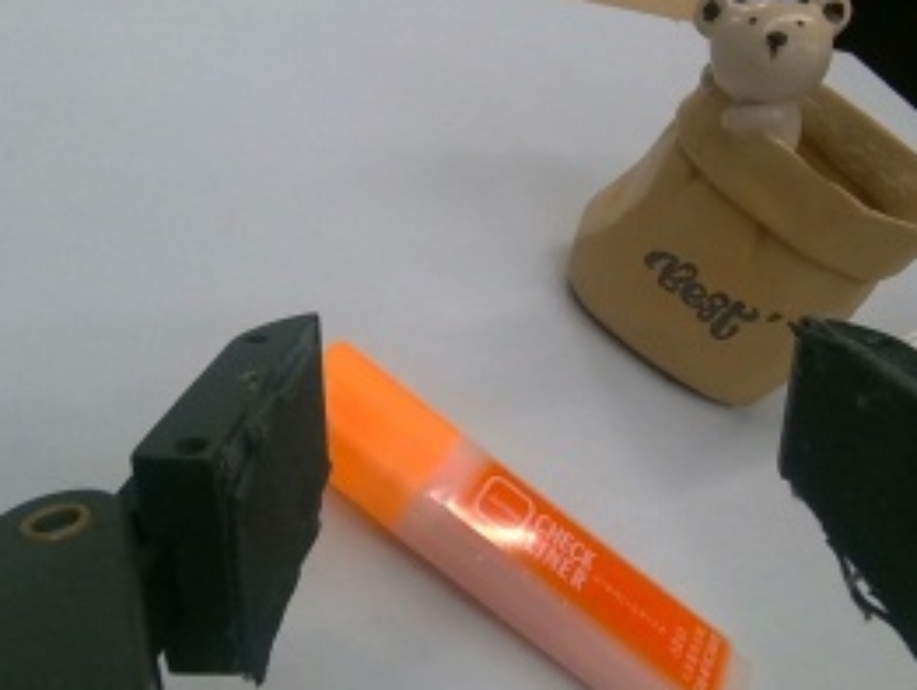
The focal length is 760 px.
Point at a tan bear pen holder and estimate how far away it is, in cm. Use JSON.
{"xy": [743, 236], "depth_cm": 19.8}
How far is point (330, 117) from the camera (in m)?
0.259
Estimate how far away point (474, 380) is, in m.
0.204
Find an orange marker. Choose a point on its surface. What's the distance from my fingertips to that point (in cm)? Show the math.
Where the fingertips would meet: at (546, 371), depth ≈ 11.2 cm
Orange marker: at (617, 628), depth ≈ 15.2 cm
Ahead = object depth − fingertip depth = 15.2 − 11.2 = 4.0 cm
Right of the fingertips ≈ 1.8 cm
Down from the fingertips ≈ 5.2 cm
Straight-line distance = √(ahead² + right² + down²) = √(4.0² + 1.8² + 5.2²) = 6.8 cm
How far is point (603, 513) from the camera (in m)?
0.191
